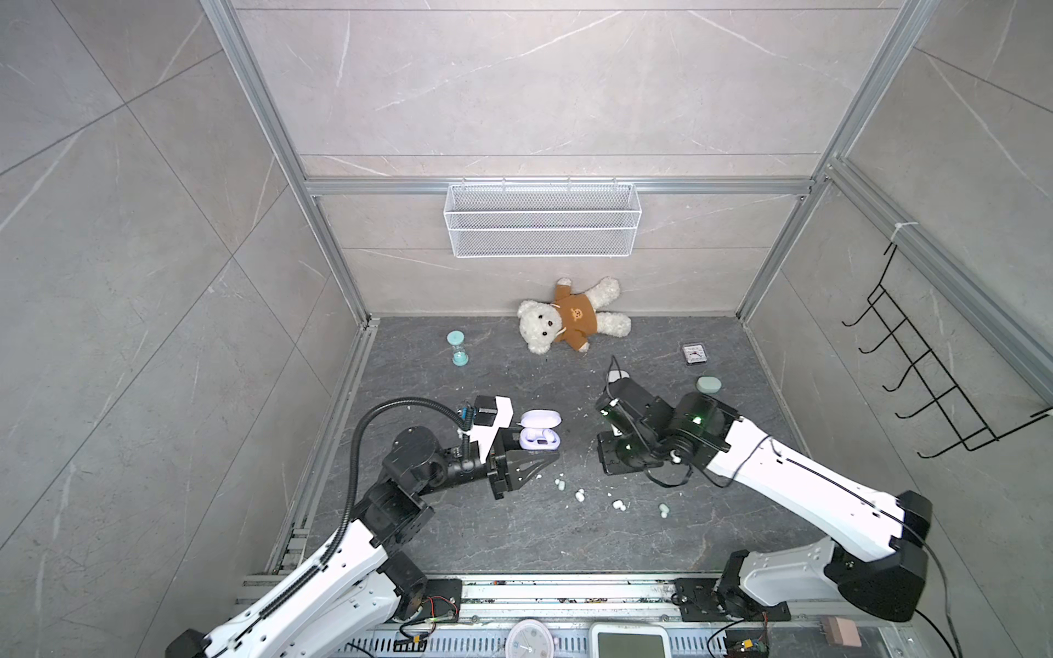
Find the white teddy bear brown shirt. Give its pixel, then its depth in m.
(572, 318), 1.128 m
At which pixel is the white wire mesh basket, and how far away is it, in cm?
(479, 226), 102.1 cm
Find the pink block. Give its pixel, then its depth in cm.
(842, 631), 69.9 cm
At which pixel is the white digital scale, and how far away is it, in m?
(624, 640), 0.676 m
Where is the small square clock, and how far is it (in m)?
(694, 353), 1.115 m
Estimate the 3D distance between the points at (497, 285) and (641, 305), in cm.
44.3
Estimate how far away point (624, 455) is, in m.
0.606
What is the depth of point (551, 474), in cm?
91.4
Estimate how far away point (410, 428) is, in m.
0.518
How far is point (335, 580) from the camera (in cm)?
46.5
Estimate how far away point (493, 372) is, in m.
1.103
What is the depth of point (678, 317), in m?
1.237
